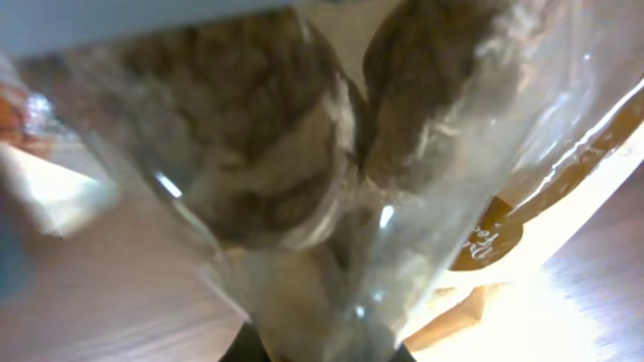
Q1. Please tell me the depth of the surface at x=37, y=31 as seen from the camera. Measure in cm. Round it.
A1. approx. 22 cm

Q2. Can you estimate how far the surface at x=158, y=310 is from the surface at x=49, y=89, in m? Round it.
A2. approx. 0.18 m

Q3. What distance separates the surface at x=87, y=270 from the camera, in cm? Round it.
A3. approx. 26 cm

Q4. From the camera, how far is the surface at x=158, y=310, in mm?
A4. approx. 256 mm

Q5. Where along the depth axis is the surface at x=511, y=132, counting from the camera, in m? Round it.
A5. approx. 0.21 m

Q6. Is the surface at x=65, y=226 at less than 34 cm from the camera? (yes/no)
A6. yes

